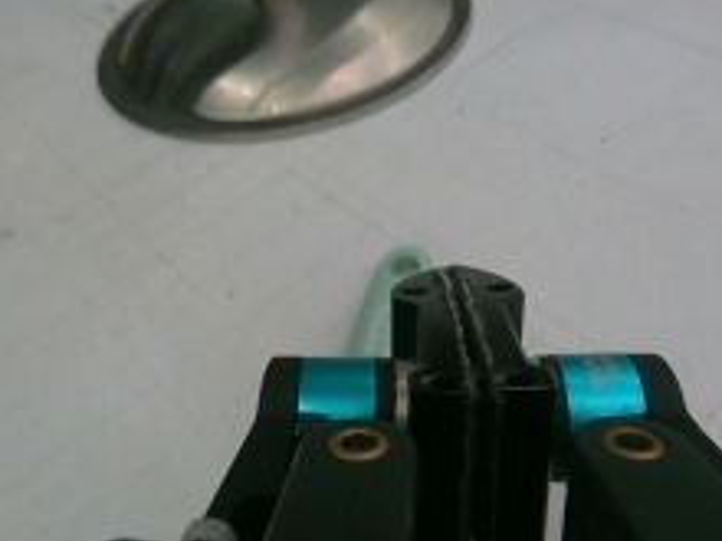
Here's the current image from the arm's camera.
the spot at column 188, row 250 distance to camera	20.6cm
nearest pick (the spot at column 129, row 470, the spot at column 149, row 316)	the spot at column 129, row 470
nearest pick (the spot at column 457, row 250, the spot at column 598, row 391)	the spot at column 598, row 391
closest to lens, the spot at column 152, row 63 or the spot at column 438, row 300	the spot at column 438, row 300
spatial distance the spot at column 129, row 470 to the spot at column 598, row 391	11.8cm
